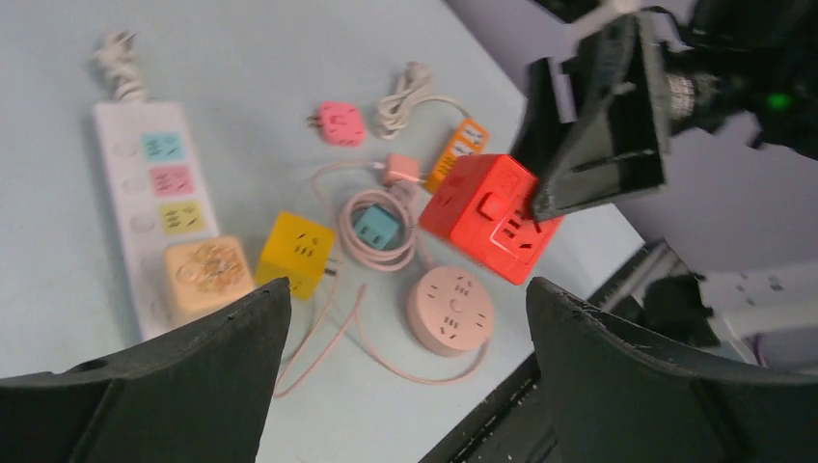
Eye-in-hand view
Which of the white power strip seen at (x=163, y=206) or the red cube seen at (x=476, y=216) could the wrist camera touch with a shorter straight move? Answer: the red cube
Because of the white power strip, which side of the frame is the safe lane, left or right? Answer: right
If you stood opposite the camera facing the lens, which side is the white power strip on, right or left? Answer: right
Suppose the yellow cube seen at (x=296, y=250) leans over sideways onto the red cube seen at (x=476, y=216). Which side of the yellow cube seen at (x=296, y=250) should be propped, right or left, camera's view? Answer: right
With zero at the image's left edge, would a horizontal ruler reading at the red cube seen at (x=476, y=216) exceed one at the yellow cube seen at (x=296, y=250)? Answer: yes
